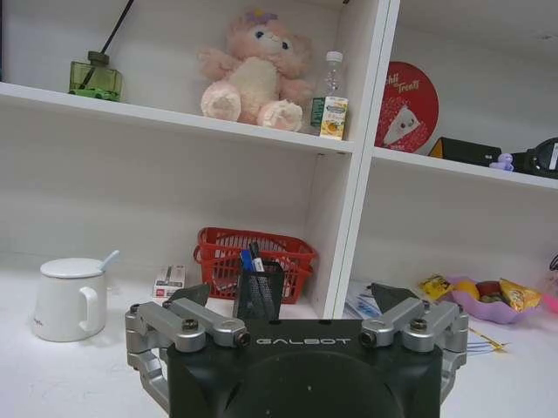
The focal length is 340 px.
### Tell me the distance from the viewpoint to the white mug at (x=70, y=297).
~45.7 centimetres.

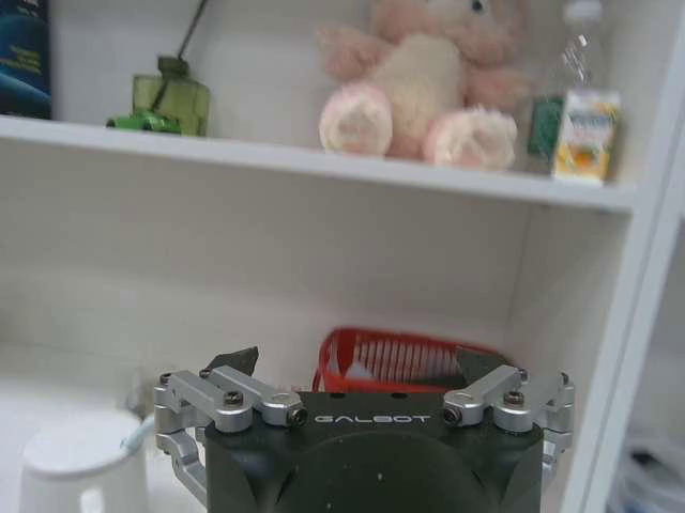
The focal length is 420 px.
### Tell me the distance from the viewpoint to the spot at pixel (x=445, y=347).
~61.2 centimetres.

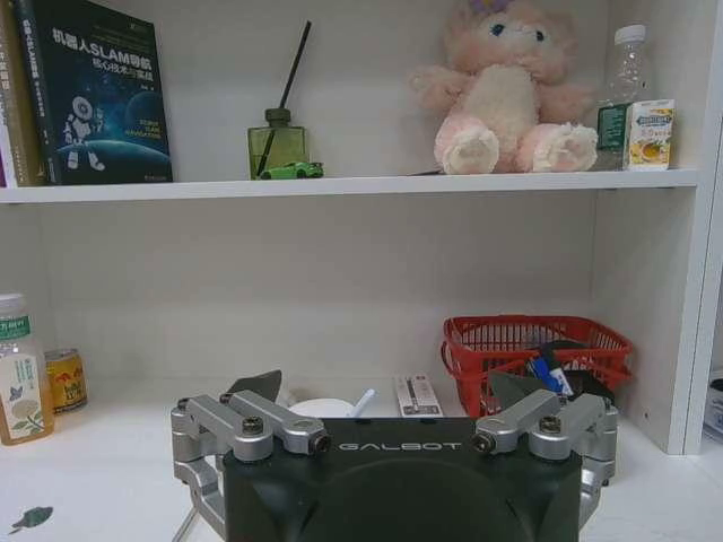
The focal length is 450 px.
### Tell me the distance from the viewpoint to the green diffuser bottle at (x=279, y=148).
~69.7 centimetres.

